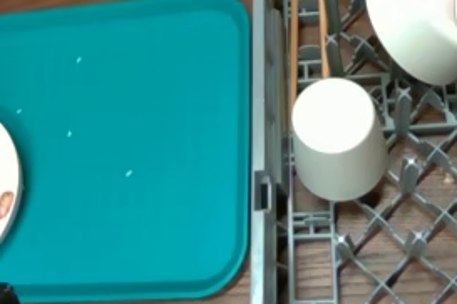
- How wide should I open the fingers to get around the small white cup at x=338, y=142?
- about 6.2 centimetres
